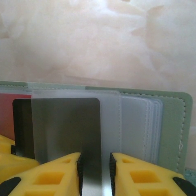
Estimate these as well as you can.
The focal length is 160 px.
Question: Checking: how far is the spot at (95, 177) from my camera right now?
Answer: 9.4 cm

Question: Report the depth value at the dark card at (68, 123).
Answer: 9.6 cm

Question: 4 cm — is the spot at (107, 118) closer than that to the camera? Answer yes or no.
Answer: No

